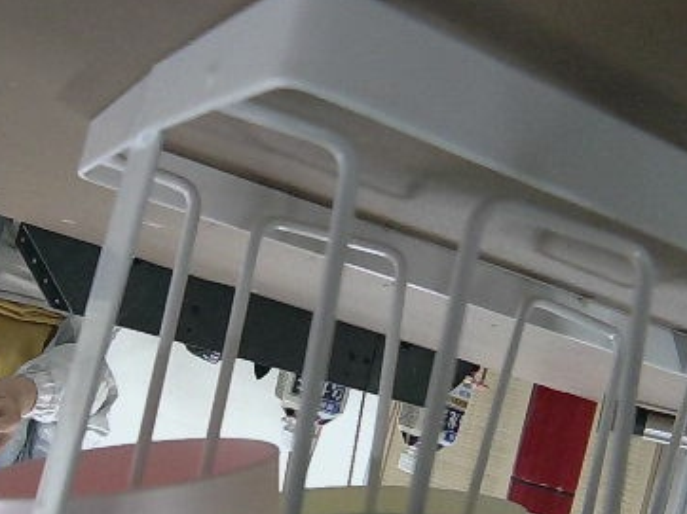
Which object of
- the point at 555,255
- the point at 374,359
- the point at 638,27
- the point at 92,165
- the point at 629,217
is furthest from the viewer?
the point at 374,359

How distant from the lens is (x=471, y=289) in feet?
0.882

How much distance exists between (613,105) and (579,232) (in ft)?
0.193

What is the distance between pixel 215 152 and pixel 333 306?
9.0cm

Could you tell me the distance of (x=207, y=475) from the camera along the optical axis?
0.650 ft

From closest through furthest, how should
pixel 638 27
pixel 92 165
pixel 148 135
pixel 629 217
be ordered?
pixel 638 27, pixel 629 217, pixel 148 135, pixel 92 165

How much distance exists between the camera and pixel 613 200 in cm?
13.3

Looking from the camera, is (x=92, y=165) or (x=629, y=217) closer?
(x=629, y=217)

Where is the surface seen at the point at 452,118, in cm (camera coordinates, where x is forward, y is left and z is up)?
(11.8, -1.4, 1.8)

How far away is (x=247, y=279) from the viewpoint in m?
0.230

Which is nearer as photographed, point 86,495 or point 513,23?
point 513,23

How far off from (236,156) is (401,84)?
0.112 metres

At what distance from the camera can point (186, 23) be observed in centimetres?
14.0

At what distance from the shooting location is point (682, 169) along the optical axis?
13.9 centimetres

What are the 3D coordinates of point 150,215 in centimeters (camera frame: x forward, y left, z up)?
(35.5, 7.8, 1.7)

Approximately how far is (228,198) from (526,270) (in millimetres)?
93

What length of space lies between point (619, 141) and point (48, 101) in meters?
0.138

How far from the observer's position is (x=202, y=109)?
13.4 centimetres

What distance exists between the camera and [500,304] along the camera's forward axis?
27.2cm

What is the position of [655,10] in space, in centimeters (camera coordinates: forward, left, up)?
(10.2, -3.4, 2.7)

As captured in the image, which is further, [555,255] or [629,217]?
[555,255]

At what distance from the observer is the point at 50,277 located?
0.543m
